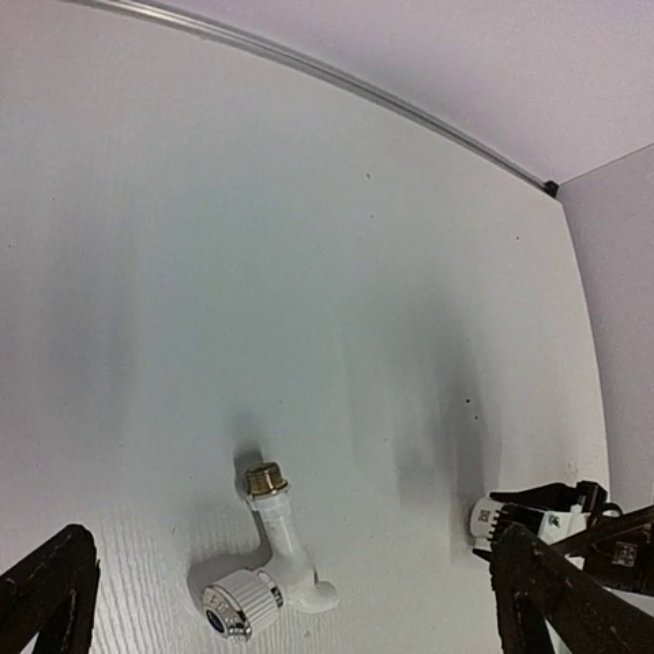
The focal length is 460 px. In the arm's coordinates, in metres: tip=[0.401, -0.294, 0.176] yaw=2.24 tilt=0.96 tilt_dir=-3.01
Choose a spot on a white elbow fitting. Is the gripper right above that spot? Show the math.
White elbow fitting: at (243, 602)
Spot straight below the gripper: (113, 499)
Offset right in the picture ≈ 0.061 m
Offset up in the picture ≈ -0.053 m
Picture right, in the arm's axes = (cos(yaw), sin(yaw)) = (cos(2.24), sin(2.24)) = (-0.620, 0.784)
Picture up, in the arm's axes = (-sin(yaw), cos(yaw)) = (-0.784, -0.620)
Move = offset right * picture right + offset up * picture up = 0.061 * (-0.620, 0.784) + (-0.053) * (-0.784, -0.620) = (0.004, 0.081) m
Goal = tip + move = (0.401, -0.294) + (0.004, 0.081) = (0.405, -0.213) m
Distance to move = sqrt(0.004^2 + 0.081^2) = 0.081 m
Lined up (within 0.02 m)? 0.081 >= 0.02, so no
